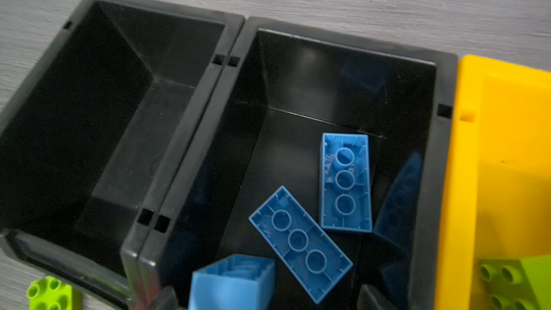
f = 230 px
Scanning sideways across the image, starting from which edge, right or left, would the yellow bin at x=528, y=134 turn up later?
left
If the camera rolled a full turn around its lens axis, which side of the image would the outer black bin at x=152, y=7 be on, left or right?
left
